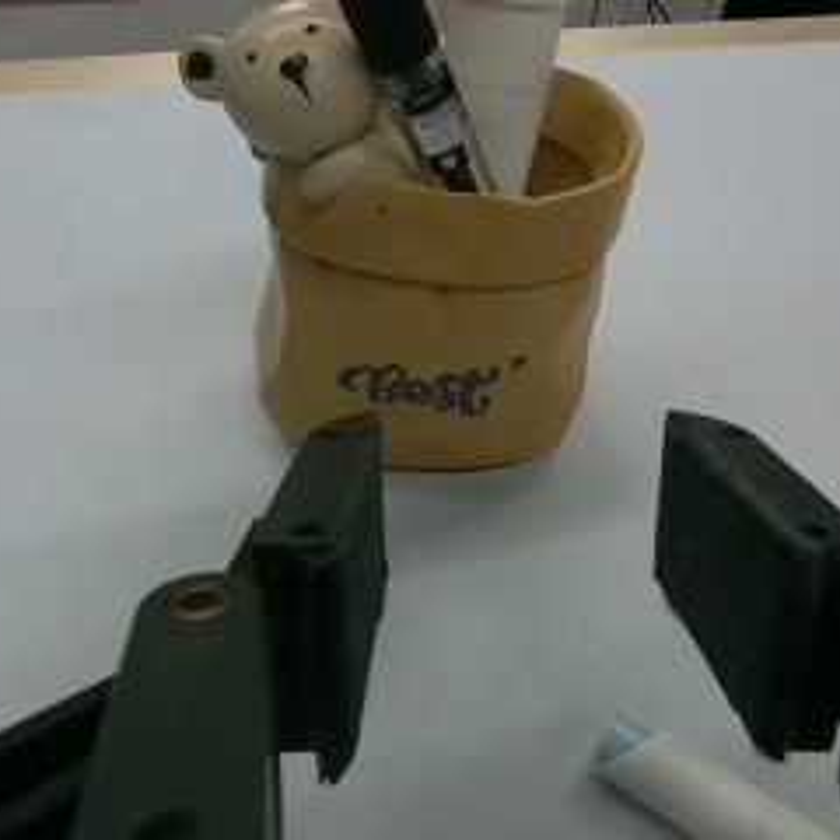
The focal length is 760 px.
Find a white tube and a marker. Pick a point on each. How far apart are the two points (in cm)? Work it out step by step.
White tube: at (701, 796), depth: about 13.6 cm
Marker: at (418, 82), depth: about 12.0 cm
Gap across the image: about 13.1 cm
Depth gap = 13.6 - 12.0 = 1.6 cm
Straight-line distance = sqrt(gap across the image^2 + depth gap^2) = sqrt(13.1^2 + 1.6^2) = 13.2 cm
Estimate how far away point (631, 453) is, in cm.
20.3
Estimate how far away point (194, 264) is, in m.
0.25
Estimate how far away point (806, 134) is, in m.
0.35
